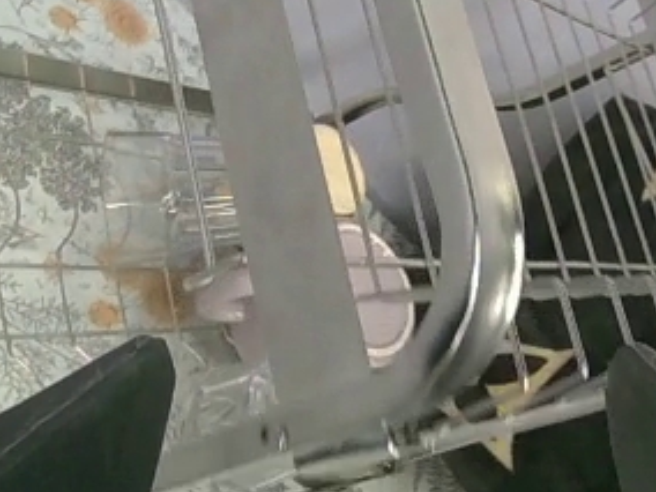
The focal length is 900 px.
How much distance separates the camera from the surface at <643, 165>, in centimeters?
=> 67.0
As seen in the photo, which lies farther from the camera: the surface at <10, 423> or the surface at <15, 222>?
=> surface at <15, 222>
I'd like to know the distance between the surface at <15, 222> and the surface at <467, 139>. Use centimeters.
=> 46.6
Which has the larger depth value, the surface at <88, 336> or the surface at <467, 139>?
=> surface at <88, 336>
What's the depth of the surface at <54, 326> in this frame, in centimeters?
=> 57.0
